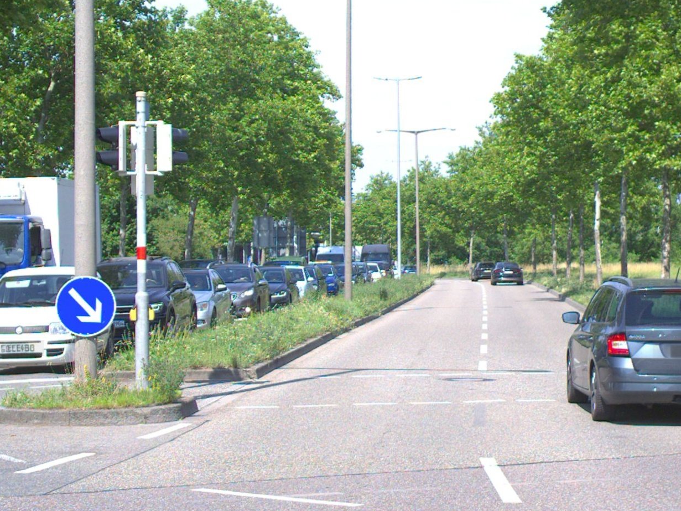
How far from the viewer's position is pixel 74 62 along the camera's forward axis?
174 ft

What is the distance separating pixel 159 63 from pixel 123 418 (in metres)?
35.7

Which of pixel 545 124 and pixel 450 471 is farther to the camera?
pixel 545 124

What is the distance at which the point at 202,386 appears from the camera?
76.9 ft

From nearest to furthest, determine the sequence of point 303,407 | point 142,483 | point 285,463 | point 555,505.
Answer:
point 555,505, point 142,483, point 285,463, point 303,407

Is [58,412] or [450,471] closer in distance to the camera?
[450,471]

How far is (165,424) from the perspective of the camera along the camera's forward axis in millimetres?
18455

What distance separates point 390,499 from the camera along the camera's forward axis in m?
12.7

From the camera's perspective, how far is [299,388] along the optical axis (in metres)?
23.4

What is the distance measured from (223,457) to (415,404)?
18.9 ft

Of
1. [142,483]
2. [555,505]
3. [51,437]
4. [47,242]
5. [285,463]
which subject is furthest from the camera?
[47,242]

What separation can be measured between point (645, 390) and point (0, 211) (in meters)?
22.7

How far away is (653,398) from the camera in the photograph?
1769cm

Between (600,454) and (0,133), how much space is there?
36.5 m

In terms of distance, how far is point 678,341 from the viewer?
698 inches

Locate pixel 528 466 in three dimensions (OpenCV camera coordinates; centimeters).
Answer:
(149, 166, 1497)

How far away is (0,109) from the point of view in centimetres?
5010

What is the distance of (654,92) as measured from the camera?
50.7 m

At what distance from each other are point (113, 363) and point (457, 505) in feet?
55.1

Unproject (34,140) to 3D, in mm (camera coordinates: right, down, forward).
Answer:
(-8122, -3016, 50511)

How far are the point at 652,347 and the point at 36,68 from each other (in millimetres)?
37237

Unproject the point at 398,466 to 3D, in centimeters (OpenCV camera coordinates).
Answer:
(45, 164, 1485)

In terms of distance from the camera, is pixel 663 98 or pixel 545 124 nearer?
pixel 663 98
